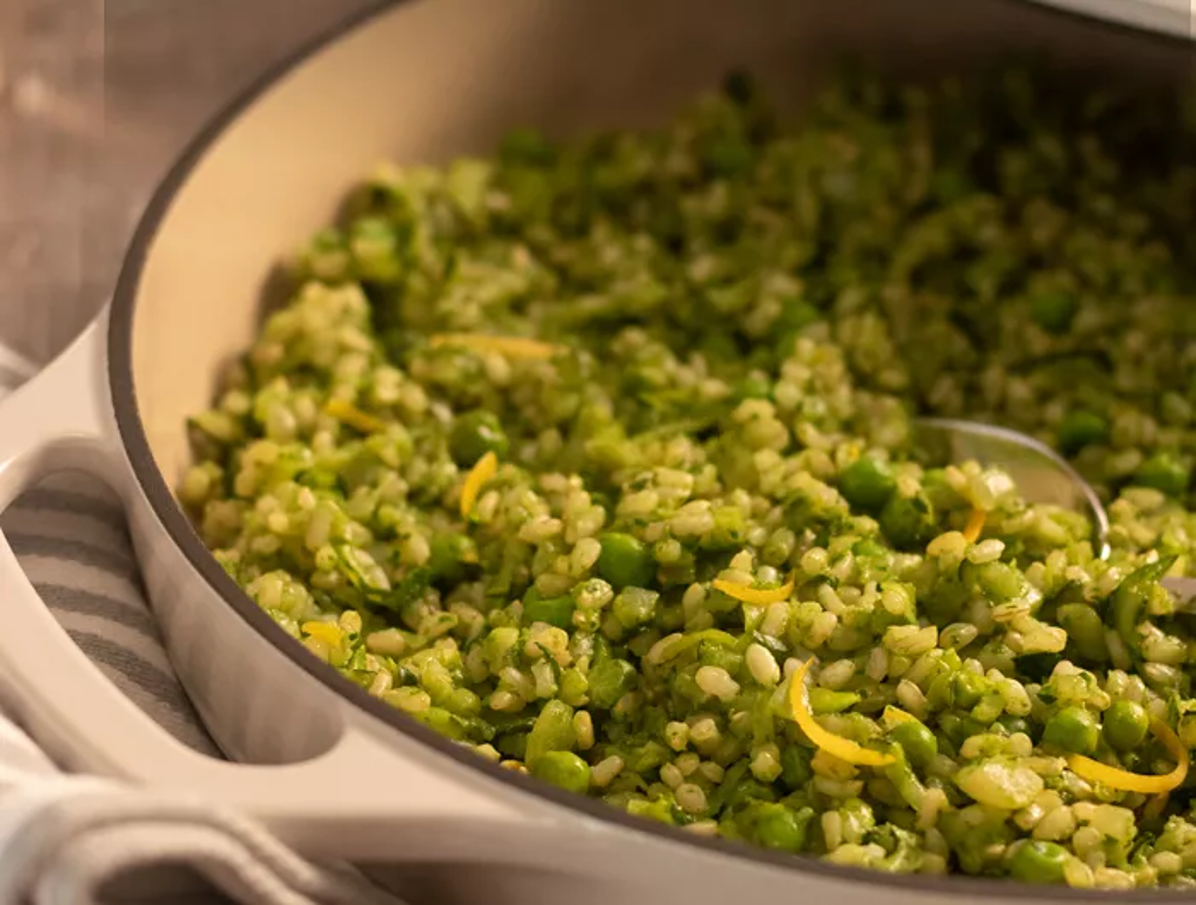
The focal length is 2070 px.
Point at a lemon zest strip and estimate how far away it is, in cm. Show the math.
Location: (1138, 779)
Endpoints: (1073, 772), (1188, 759)
Span in the image = √((1188 − 1073)² + (772 − 759)²) = 116 px
Actual span ≈ 1.9 cm
Depth = focal length × actual span / span in the image = 2070 × 1.9 / 116 = 33.9 cm
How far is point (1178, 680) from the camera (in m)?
0.36
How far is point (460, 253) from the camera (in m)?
0.46
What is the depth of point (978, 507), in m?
0.38
